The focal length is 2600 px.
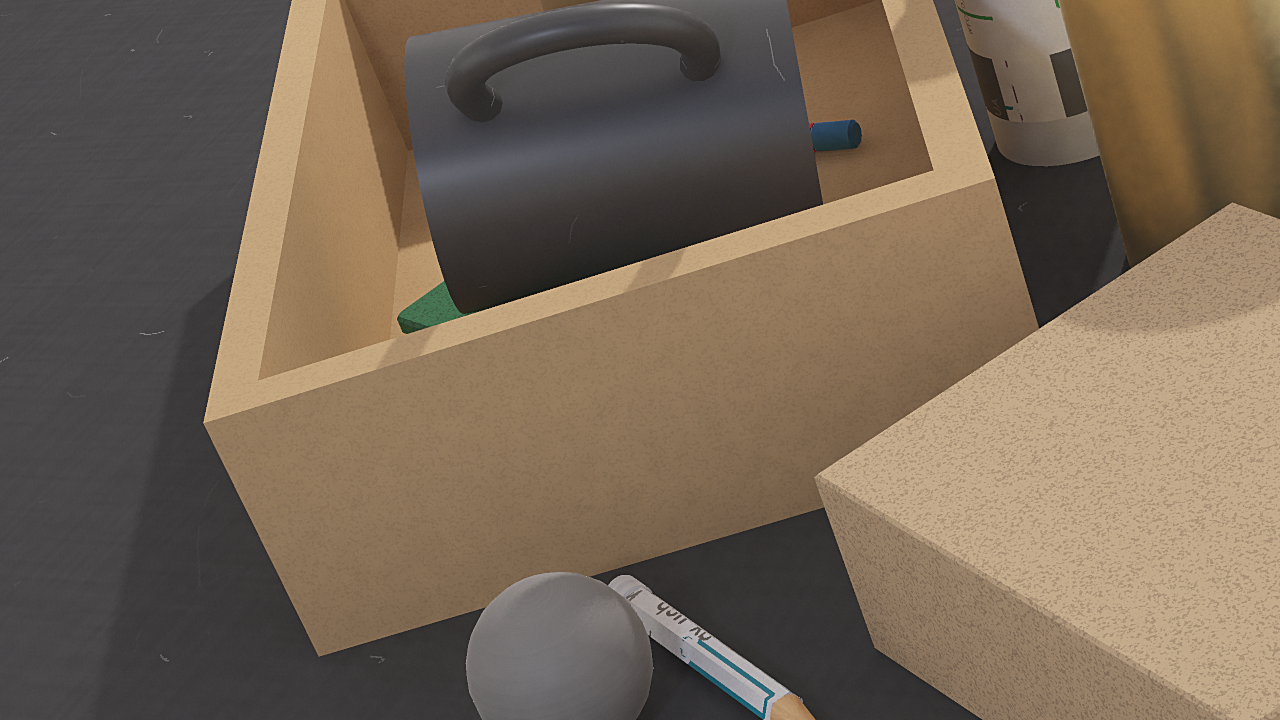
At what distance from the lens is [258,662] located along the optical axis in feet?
2.221

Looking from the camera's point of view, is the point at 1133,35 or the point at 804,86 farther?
the point at 804,86

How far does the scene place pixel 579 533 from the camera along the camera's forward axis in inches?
25.74

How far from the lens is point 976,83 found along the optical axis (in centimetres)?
82.2

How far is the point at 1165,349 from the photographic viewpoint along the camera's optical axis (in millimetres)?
569

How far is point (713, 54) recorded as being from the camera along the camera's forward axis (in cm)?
64.8

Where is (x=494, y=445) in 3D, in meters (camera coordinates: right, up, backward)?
(-0.036, -0.021, -0.640)

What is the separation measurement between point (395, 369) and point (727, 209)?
0.099 m

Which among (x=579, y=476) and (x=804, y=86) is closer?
(x=579, y=476)

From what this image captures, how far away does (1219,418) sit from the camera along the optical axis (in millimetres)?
541

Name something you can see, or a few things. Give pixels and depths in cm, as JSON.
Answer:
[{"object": "ball", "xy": [559, 652], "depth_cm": 57.4}]

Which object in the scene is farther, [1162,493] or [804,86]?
[804,86]

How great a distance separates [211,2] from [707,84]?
516 millimetres

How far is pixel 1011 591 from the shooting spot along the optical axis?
51.6cm

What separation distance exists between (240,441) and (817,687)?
0.155 m

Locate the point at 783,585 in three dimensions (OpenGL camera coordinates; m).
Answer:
(0.035, -0.055, -0.630)

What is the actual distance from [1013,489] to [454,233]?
186 millimetres

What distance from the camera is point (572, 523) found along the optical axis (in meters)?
0.652
